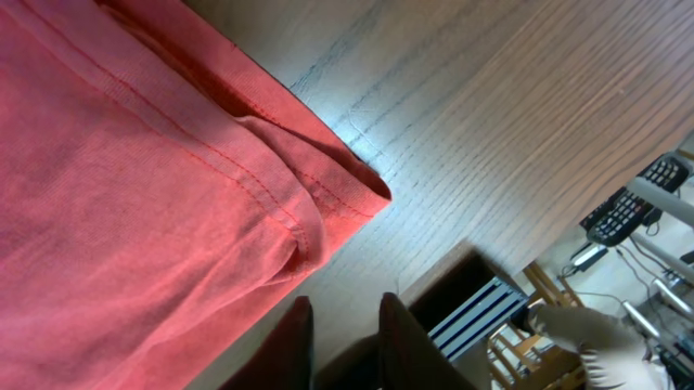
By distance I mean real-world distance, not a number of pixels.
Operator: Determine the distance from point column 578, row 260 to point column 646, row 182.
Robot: around 86.4 cm
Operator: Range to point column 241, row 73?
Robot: around 12.3 cm
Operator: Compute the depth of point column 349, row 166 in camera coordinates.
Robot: around 15.6 cm
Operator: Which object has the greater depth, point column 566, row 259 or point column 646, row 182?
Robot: point column 566, row 259
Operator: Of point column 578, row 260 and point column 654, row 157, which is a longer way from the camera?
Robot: point column 578, row 260
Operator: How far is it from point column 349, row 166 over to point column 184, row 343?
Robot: around 12.9 cm
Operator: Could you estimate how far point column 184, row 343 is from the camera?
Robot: around 18.4 cm
